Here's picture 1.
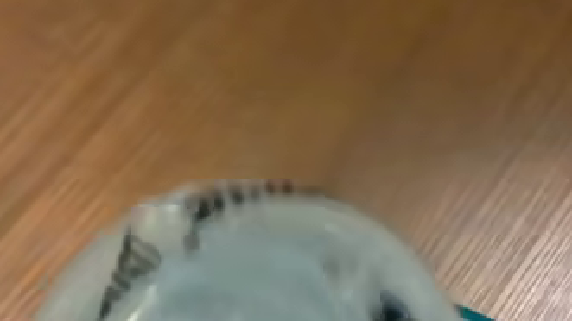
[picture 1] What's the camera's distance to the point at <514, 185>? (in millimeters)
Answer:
249 mm
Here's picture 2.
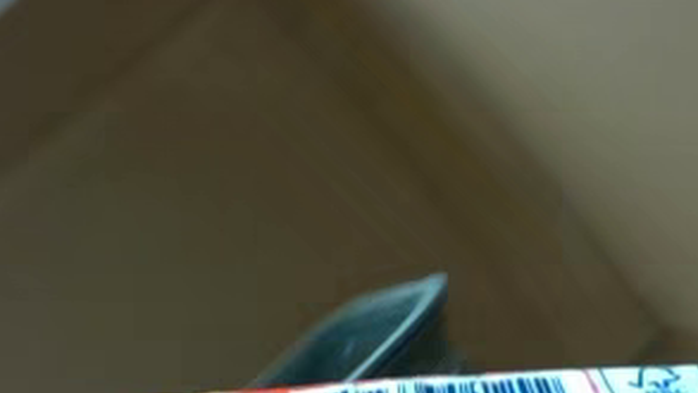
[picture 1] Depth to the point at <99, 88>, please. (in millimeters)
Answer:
222 mm
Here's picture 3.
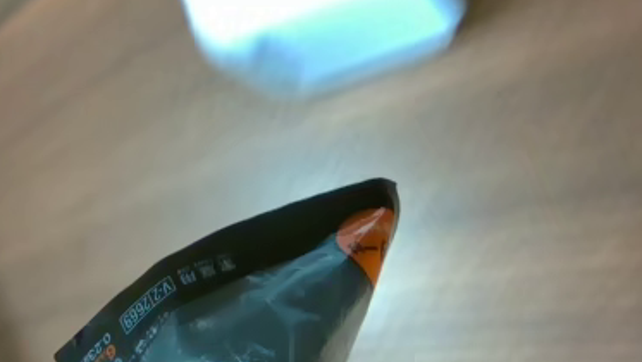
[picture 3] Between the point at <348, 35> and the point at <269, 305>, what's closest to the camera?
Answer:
the point at <269, 305>
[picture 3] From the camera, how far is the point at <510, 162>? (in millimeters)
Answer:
202 mm
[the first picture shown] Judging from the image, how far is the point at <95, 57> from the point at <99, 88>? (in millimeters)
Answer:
13 mm
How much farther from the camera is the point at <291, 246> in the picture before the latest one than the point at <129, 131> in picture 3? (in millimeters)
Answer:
526 mm
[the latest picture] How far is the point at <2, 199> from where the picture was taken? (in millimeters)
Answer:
427 mm
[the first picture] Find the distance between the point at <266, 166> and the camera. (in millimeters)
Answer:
230 mm
